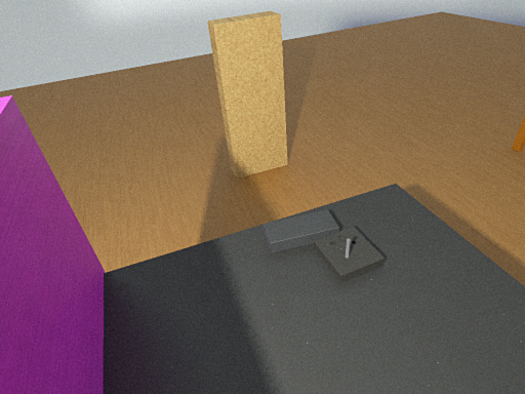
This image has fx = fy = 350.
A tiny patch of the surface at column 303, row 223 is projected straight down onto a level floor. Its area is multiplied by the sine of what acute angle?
~90°
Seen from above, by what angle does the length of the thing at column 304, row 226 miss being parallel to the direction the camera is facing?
~80°
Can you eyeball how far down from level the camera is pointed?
~37°
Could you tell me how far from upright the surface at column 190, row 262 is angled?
~90°
